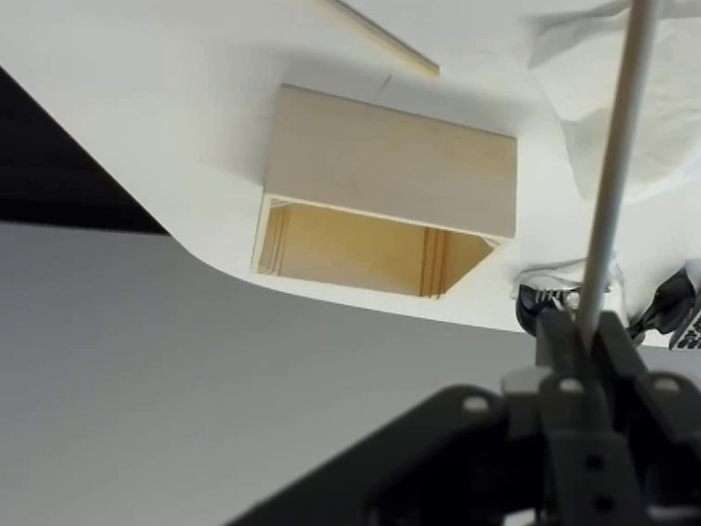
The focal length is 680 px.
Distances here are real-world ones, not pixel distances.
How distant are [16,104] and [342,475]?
7.826 ft

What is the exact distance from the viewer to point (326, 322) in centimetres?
280.6

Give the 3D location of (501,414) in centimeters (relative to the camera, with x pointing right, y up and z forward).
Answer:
(2.6, -2.6, 11.6)

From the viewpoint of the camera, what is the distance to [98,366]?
109.55 inches

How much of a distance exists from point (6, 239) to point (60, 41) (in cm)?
290.7

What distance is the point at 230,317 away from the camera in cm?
283.7

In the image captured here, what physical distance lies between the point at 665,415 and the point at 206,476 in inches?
105.08

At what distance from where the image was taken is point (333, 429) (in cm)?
264.1

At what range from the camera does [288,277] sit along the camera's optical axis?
477 millimetres

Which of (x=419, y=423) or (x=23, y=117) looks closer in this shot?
(x=419, y=423)

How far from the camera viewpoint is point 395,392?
2688 mm

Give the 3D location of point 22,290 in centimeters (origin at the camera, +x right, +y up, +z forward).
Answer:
(-126.7, -11.1, 291.1)

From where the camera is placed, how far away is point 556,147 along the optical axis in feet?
1.287

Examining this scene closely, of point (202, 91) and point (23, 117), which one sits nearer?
point (202, 91)

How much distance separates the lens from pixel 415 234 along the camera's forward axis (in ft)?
1.601

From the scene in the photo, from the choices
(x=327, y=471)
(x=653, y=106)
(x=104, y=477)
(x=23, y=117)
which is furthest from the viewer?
(x=104, y=477)

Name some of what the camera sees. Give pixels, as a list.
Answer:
- stick (626, 109)

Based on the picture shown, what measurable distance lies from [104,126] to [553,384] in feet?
1.231
